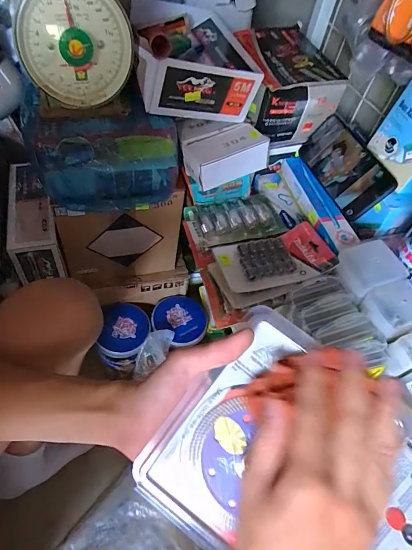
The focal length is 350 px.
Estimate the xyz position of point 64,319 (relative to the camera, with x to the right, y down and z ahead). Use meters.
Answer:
(-0.152, 0.047, 0.355)

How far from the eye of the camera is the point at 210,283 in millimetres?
504

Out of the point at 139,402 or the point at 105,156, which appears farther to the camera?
the point at 105,156

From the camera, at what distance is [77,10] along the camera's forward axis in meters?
0.397

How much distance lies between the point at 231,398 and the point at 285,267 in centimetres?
23.4

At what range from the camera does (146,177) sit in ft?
1.666

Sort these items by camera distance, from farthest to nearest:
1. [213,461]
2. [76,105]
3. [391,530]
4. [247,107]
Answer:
[247,107]
[76,105]
[391,530]
[213,461]

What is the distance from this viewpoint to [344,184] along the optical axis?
53.0 cm

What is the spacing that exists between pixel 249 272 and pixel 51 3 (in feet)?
1.274

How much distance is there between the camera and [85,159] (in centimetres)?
46.8

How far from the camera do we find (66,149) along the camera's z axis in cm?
45.5

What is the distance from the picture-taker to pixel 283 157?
0.602m

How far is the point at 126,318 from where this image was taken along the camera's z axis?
0.690m

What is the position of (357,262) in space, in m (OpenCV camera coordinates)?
(0.187, -0.015, 0.460)

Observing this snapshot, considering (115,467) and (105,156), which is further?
(115,467)

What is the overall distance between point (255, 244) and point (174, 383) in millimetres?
280

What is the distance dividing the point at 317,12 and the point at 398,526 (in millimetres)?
768

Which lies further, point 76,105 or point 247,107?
point 247,107

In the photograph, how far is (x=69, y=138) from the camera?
0.448m

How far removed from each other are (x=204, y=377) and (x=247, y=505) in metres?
0.089

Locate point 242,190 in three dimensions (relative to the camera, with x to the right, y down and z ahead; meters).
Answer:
(0.054, -0.134, 0.560)

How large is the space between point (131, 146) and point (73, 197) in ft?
0.381

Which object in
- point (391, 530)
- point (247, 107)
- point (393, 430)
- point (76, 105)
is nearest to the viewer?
point (393, 430)
